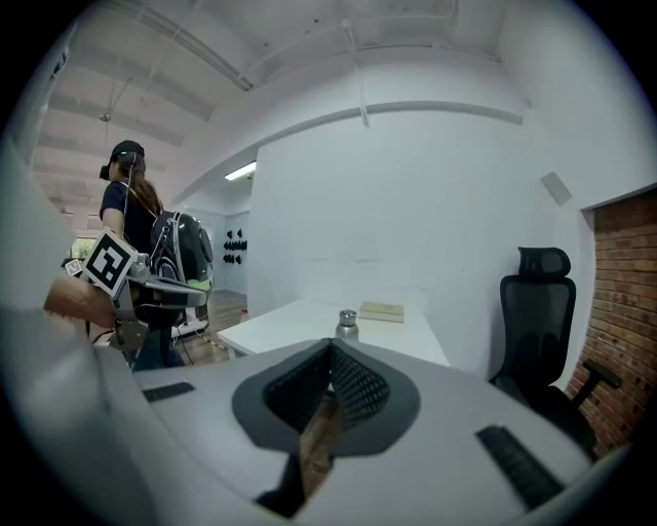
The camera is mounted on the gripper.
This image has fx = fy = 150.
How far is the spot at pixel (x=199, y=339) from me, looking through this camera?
1586 mm.
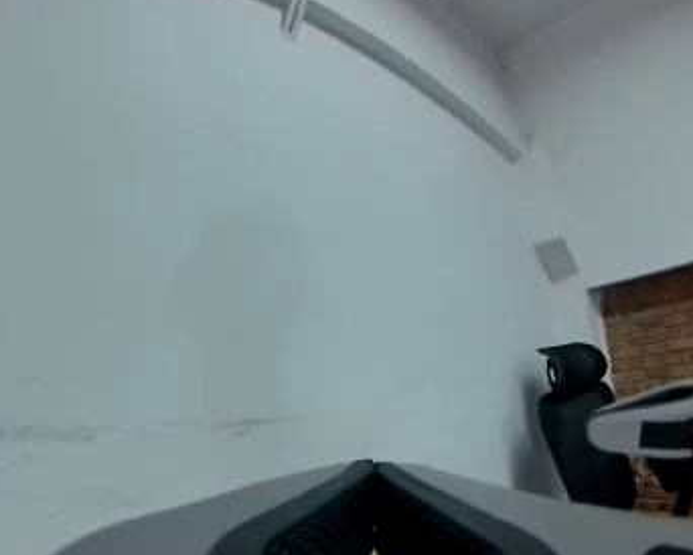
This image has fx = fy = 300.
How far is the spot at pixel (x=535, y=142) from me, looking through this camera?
1579 mm.
